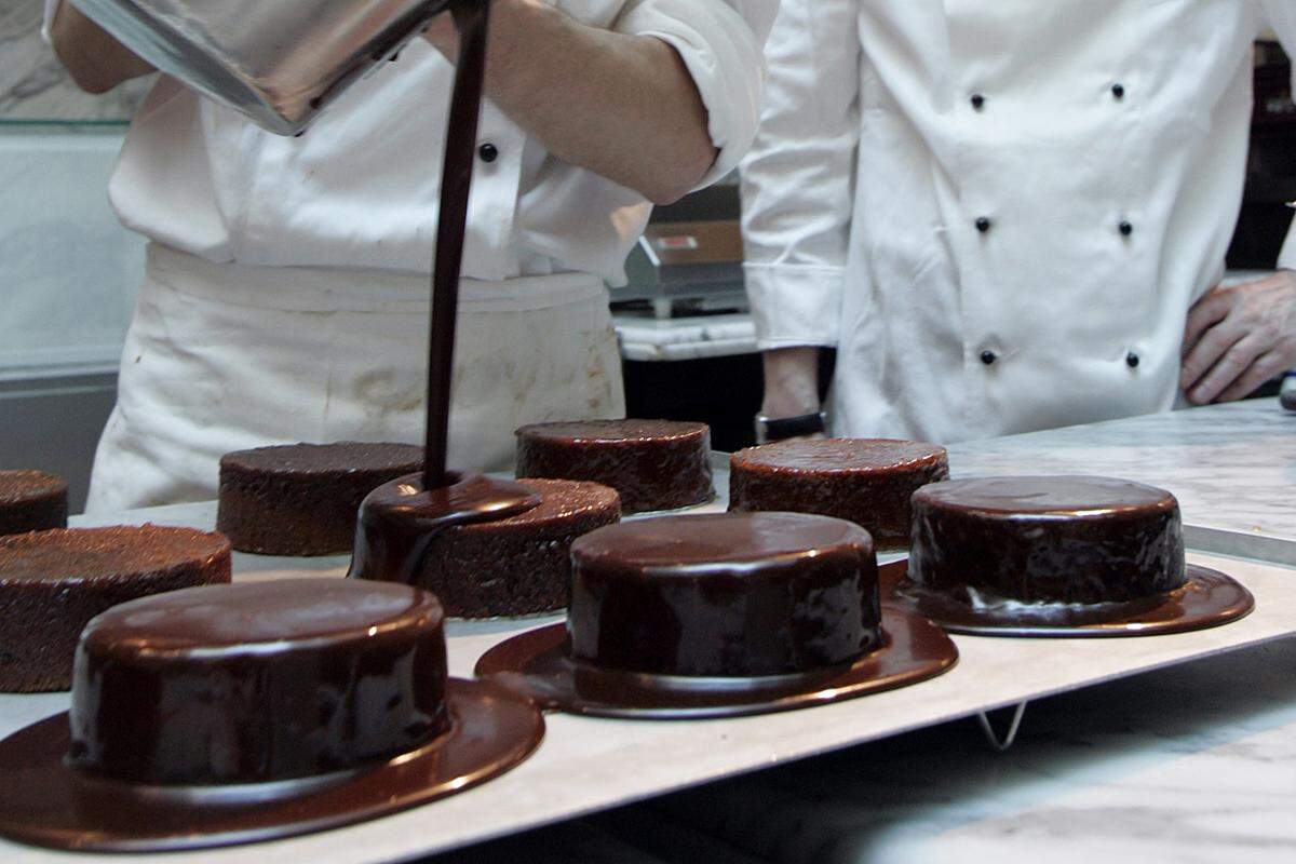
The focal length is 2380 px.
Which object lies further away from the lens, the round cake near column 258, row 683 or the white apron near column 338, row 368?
The white apron is further away.
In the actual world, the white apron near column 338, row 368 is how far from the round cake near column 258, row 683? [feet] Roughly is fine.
About 2 feet apart.
